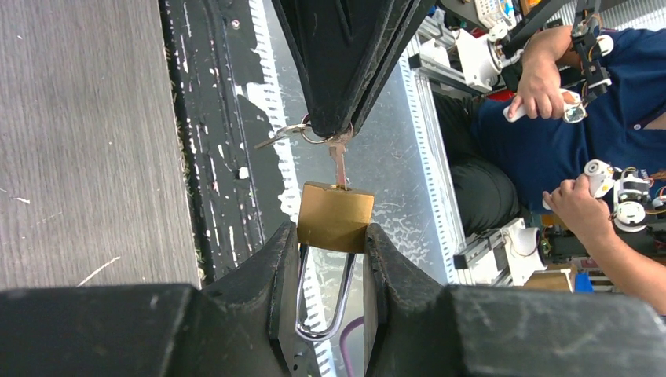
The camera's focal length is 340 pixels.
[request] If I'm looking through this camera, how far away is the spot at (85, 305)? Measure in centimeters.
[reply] 3.3 centimetres
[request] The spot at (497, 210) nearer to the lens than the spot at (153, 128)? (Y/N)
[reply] N
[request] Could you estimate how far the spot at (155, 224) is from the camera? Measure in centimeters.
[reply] 29.4 centimetres
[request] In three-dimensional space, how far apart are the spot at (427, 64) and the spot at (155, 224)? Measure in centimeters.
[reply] 64.0 centimetres
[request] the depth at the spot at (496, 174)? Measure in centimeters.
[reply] 86.3 centimetres
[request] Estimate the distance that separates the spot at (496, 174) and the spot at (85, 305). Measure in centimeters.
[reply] 94.2 centimetres
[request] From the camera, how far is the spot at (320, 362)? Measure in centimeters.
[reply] 39.2 centimetres
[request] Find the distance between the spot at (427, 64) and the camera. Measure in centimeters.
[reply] 73.0 centimetres
